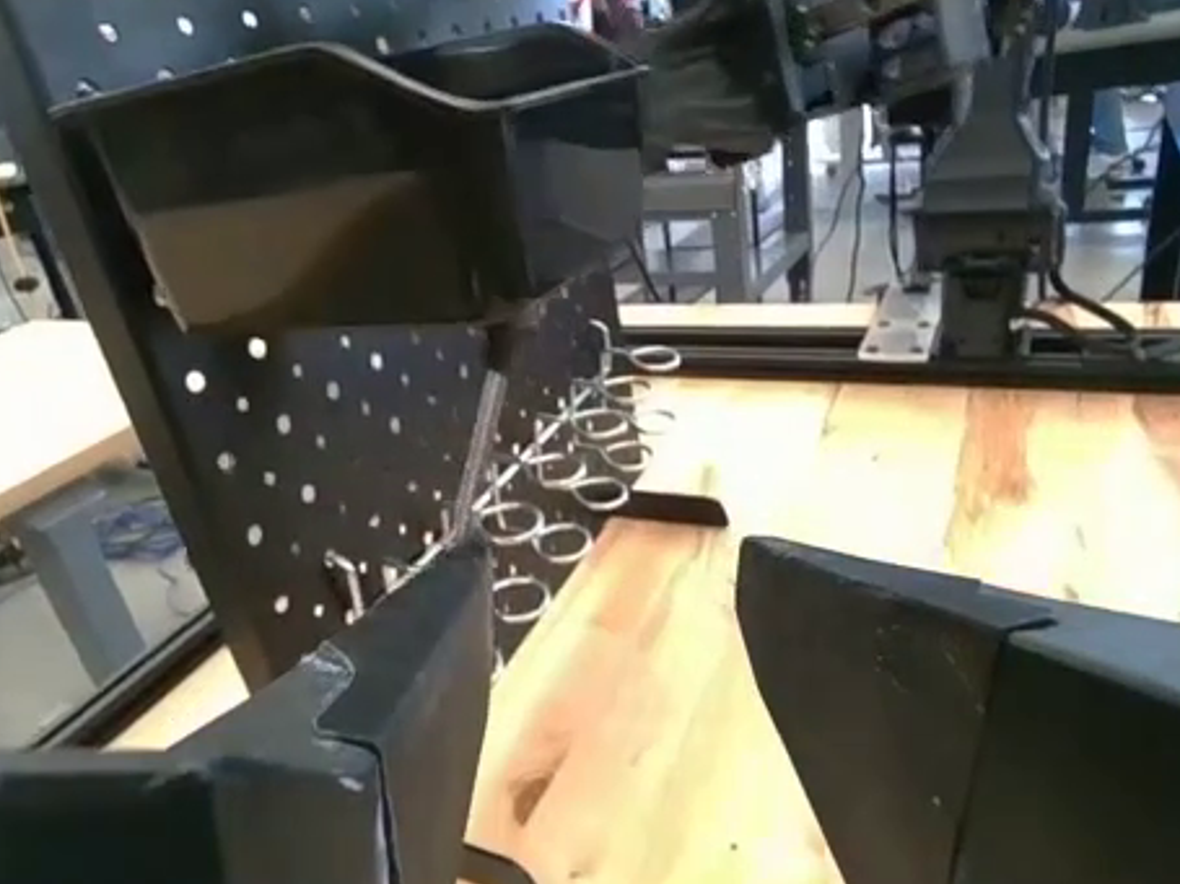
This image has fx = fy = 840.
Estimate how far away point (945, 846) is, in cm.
6.3
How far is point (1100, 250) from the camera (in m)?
2.780
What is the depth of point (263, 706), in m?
0.064
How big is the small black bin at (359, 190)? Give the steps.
True size ≈ 11.5 cm
Edges: (122, 204), (639, 163)
Apparent size = √((639 - 122)² + (204 - 163)²) = 519 px
